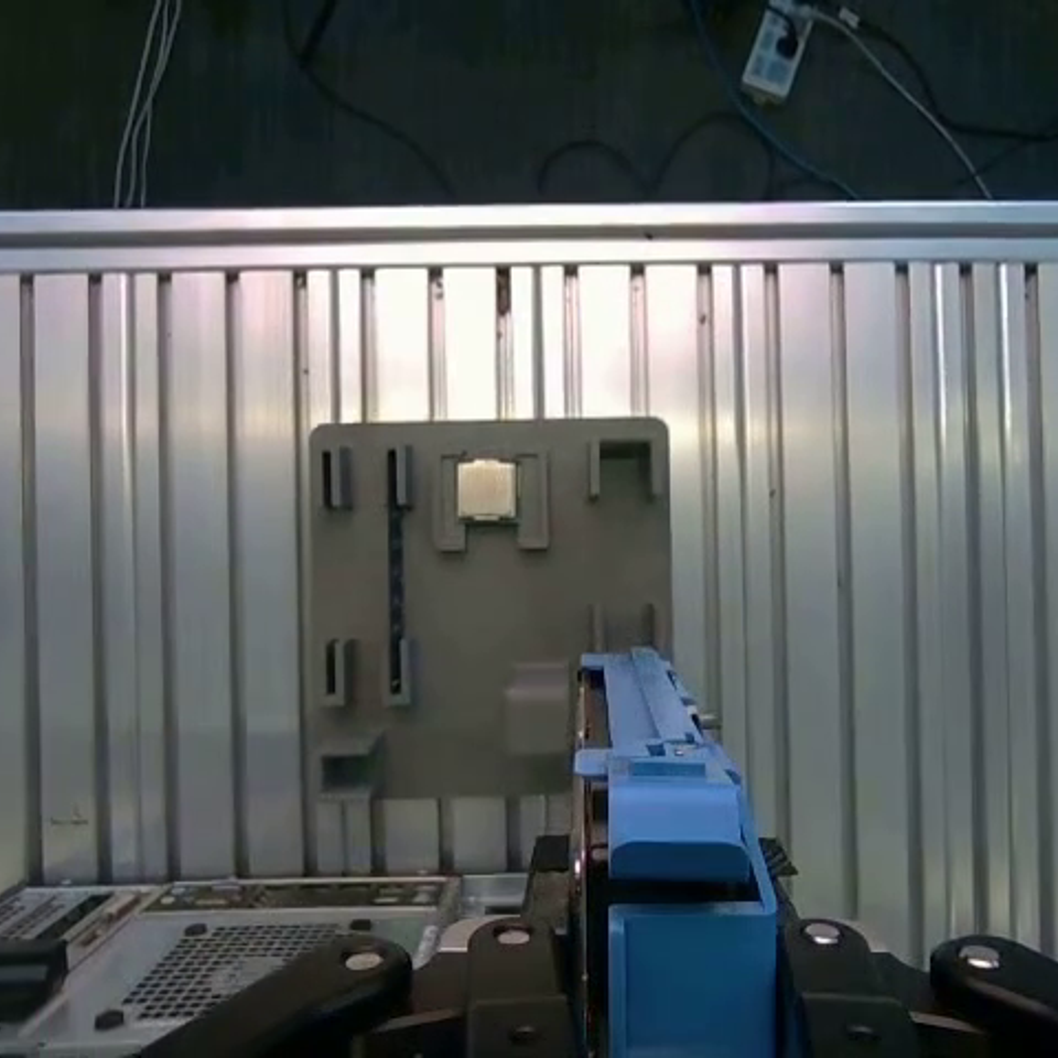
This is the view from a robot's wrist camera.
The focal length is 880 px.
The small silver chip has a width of 1.3 in.
